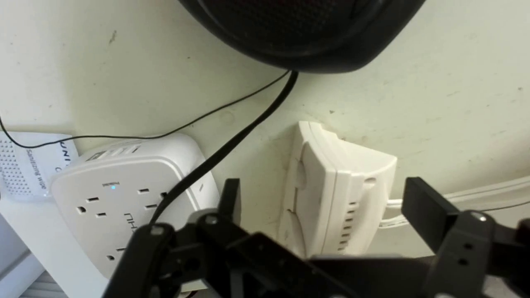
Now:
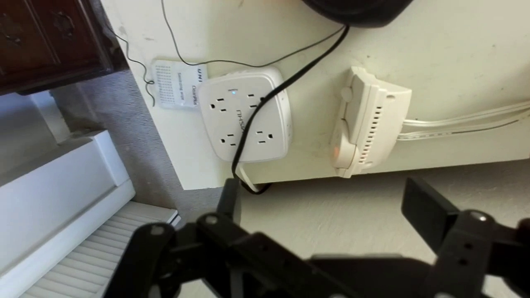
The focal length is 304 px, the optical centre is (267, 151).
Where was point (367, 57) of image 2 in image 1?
[329, 112]
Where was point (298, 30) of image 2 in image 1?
[216, 77]
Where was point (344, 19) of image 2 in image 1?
[289, 63]
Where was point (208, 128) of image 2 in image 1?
[83, 241]
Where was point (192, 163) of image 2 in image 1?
[81, 273]
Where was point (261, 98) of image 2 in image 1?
[163, 194]
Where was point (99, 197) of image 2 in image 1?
[9, 266]
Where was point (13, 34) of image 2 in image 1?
out of view
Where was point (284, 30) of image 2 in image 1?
[192, 77]
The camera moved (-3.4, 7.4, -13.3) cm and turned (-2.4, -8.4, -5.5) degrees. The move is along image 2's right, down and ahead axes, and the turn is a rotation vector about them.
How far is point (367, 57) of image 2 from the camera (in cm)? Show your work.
Match in image 1: (329, 112)
Lens distortion: small
Without the rotation = (329, 112) rotated by (2.4, 8.4, 5.5) degrees = (382, 106)
Shift in y = 106 - 57 = 49 px
Pixels from centre = 106 - 151 = -45 px
Depth = (focal length × move down - pixels from centre × move ahead) / shift = (304 × 7.4 - (-45) × (-13.3)) / 49 = (2249.6 - 598.5) / 49 = 1651.1 / 49 = 33.7 cm
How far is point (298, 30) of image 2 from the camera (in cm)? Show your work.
Match in image 1: (216, 77)
Lens distortion: small
Without the rotation = (216, 77) rotated by (2.4, 8.4, 5.5) degrees = (269, 62)
Shift in y = 62 - 30 = 32 px
Pixels from centre = 62 - 151 = -89 px
Depth = (focal length × move down - pixels from centre × move ahead) / shift = (304 × 7.4 - (-89) × (-13.3)) / 32 = (2249.6 - 1183.7) / 32 = 1065.9 / 32 = 33.3 cm
